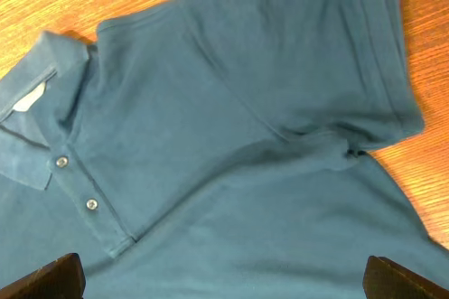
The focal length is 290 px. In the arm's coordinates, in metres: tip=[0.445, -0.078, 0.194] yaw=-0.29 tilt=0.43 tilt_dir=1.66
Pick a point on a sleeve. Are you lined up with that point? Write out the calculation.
Sleeve: pixel (306, 58)
Going straight down, the gripper lands at: (265, 191)
Error right in the image: about 0.039 m
Error up in the image: about 0.128 m
Image right, in the arm's axes = (cos(yaw), sin(yaw)) = (cos(-0.29), sin(-0.29)) = (0.958, -0.286)
Image up, in the arm's axes = (-sin(yaw), cos(yaw)) = (0.286, 0.958)
Move = error right * image right + error up * image up = 0.039 * (0.958, -0.286) + 0.128 * (0.286, 0.958) = (0.074, 0.111) m
New position = tip + move = (0.445, -0.078) + (0.074, 0.111) = (0.519, 0.033) m
Length of the move = sqrt(0.074^2 + 0.111^2) = 0.133 m
Lined up (within 0.02 m)? 0.133 >= 0.02, so no
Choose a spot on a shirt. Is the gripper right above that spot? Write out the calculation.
Shirt: pixel (182, 167)
Going straight down, the gripper lands at: (265, 191)
Error right in the image: about -0.087 m
Error up in the image: about 0.023 m
Image right, in the arm's axes = (cos(yaw), sin(yaw)) = (cos(-0.29), sin(-0.29)) = (0.958, -0.286)
Image up, in the arm's axes = (-sin(yaw), cos(yaw)) = (0.286, 0.958)
Move = error right * image right + error up * image up = -0.087 * (0.958, -0.286) + 0.023 * (0.286, 0.958) = (-0.077, 0.047) m
New position = tip + move = (0.445, -0.078) + (-0.077, 0.047) = (0.368, -0.031) m
Length of the move = sqrt((-0.077)^2 + 0.047^2) = 0.090 m
Lined up (within 0.02 m)? 0.090 >= 0.02, so no
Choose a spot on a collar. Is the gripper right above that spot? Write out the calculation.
Collar: pixel (9, 153)
Going straight down, the gripper lands at: (265, 191)
Error right in the image: about -0.300 m
Error up in the image: about 0.038 m
Image right, in the arm's axes = (cos(yaw), sin(yaw)) = (cos(-0.29), sin(-0.29)) = (0.958, -0.286)
Image up, in the arm's axes = (-sin(yaw), cos(yaw)) = (0.286, 0.958)
Move = error right * image right + error up * image up = -0.300 * (0.958, -0.286) + 0.038 * (0.286, 0.958) = (-0.277, 0.122) m
New position = tip + move = (0.445, -0.078) + (-0.277, 0.122) = (0.168, 0.044) m
Length of the move = sqrt((-0.277)^2 + 0.122^2) = 0.303 m
Lined up (within 0.02 m)? 0.303 >= 0.02, so no
